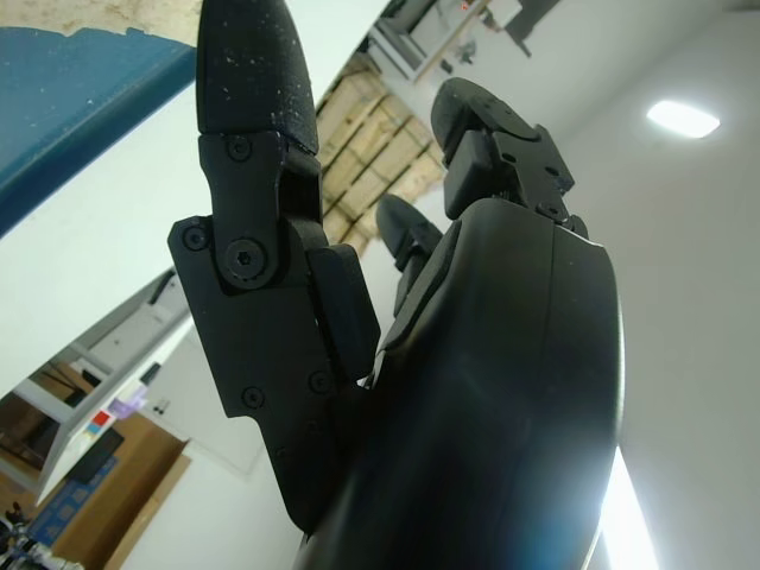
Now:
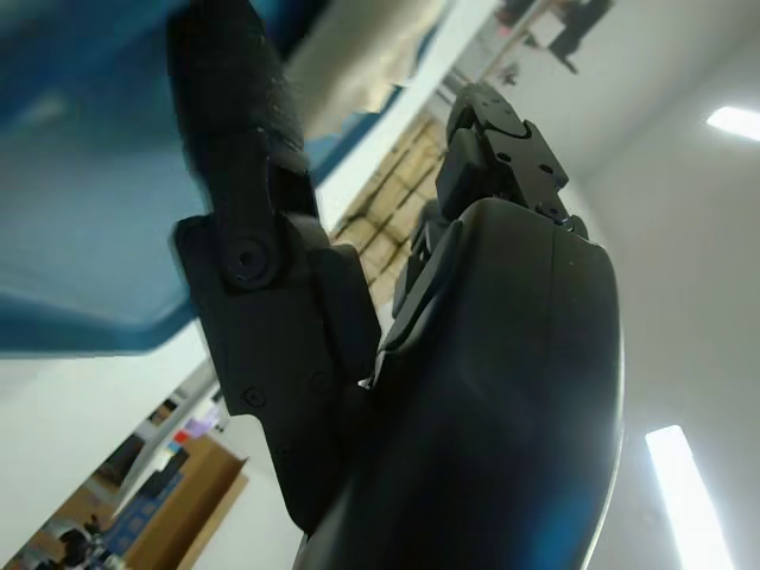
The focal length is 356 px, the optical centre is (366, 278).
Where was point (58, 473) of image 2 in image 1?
out of view
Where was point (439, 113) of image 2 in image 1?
[396, 87]
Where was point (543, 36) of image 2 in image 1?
[500, 15]
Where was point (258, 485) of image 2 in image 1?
[201, 465]
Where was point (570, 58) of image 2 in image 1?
[525, 42]
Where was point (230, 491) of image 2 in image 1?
[171, 473]
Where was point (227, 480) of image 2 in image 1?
[167, 462]
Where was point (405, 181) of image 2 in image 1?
[359, 155]
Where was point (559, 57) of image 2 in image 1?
[515, 39]
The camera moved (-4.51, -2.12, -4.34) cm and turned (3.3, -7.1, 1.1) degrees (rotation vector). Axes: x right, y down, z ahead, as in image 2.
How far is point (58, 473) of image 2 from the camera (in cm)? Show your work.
Same point in image 1: out of view, so can't triangulate
Estimated depth ≈ 27.5 cm
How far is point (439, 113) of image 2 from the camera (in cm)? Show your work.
Same point in image 1: (396, 87)
Lens distortion: small
Corrected for the turn = (396, 87) rotated by (-3.3, 7.1, -1.1) degrees = (436, 109)
Disparity in y = 109 - 113 = -4 px, too small to triangulate
Estimated depth ≈ 349.1 cm
